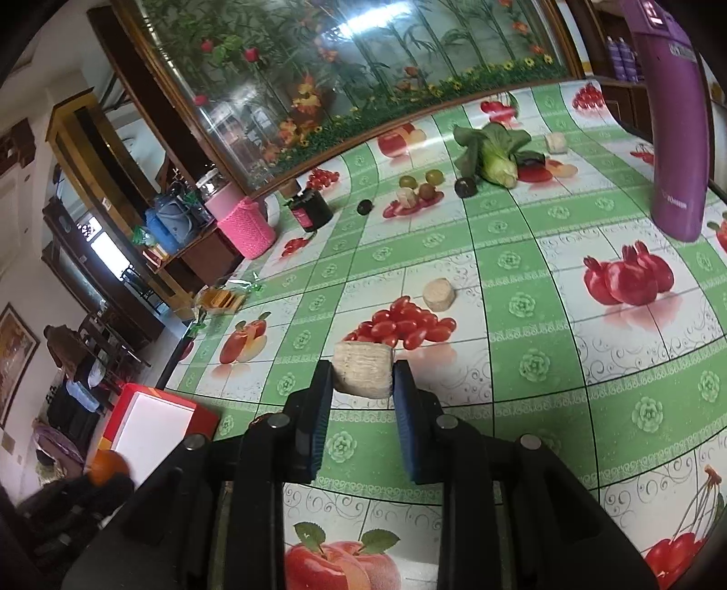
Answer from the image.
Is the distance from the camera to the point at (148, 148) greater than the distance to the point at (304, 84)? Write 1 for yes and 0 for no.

1

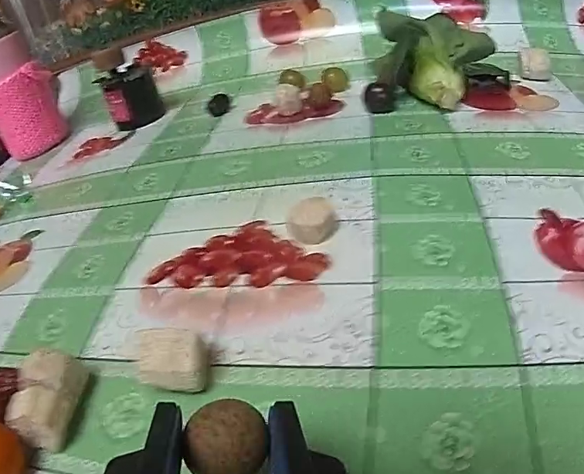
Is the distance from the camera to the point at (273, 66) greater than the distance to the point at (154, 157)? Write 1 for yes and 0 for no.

1

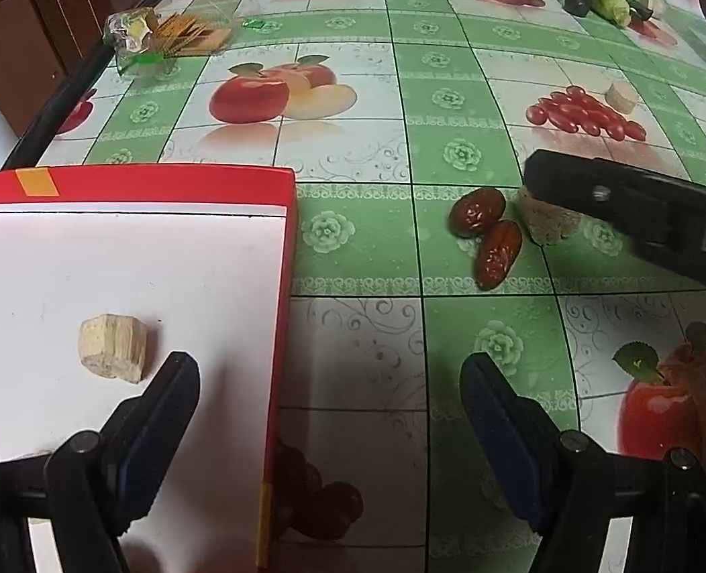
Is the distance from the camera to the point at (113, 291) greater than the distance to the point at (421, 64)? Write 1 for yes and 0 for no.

0

